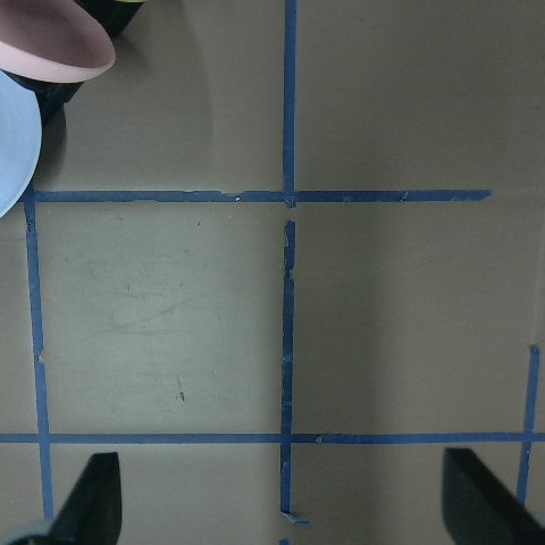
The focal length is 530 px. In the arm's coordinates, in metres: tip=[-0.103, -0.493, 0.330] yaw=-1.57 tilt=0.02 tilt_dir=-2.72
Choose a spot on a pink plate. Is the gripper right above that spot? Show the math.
Pink plate: at (47, 40)
Going straight down, the gripper lands at: (248, 287)
Gap right in the image ≈ -0.142 m
Gap up in the image ≈ 0.197 m
Image right, in the arm's axes = (cos(yaw), sin(yaw)) = (cos(-1.57), sin(-1.57)) = (0.001, -1.000)
Image up, in the arm's axes = (-sin(yaw), cos(yaw)) = (1.000, 0.001)
Move = gap right · image right + gap up · image up = -0.142 · (0.001, -1.000) + 0.197 · (1.000, 0.001) = (0.197, 0.142) m
Goal = tip + move = (-0.103, -0.493) + (0.197, 0.142) = (0.094, -0.351) m
Distance to move = √(0.197² + 0.142²) = 0.243 m
Lined up (within 0.02 m)? 0.243 ≥ 0.02, so no
